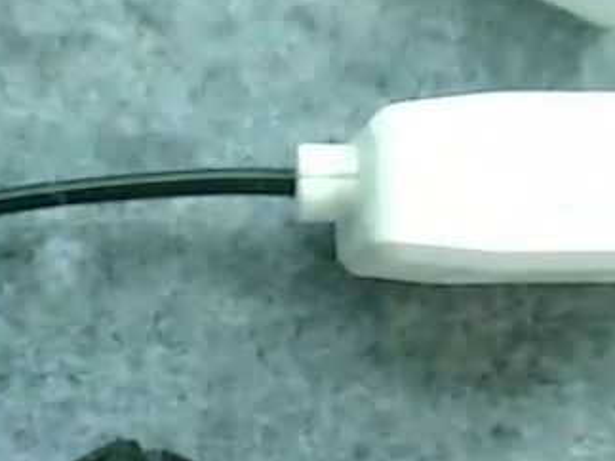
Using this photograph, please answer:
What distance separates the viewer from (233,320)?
12.1 centimetres

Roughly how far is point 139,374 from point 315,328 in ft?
0.085

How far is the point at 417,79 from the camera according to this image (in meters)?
0.132

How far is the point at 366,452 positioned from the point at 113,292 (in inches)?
1.69

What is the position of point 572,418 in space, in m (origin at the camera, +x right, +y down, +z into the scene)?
(0.039, 0.028, 0.130)

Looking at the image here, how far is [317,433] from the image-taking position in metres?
0.122

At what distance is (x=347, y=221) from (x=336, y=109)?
0.078ft

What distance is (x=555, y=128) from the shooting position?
107mm

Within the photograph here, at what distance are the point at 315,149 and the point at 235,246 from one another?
21 mm

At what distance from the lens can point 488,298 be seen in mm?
130

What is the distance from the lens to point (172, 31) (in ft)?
0.407

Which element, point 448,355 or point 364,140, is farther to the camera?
point 448,355

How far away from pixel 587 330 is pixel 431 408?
2.6cm

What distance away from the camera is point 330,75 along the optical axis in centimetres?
12.9

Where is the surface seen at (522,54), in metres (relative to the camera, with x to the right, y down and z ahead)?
(0.032, -0.026, 0.136)

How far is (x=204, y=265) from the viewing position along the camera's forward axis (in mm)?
121

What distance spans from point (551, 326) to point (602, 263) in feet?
0.083

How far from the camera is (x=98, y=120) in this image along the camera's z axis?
120 mm

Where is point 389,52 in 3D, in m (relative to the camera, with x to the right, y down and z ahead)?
(0.012, -0.026, 0.131)
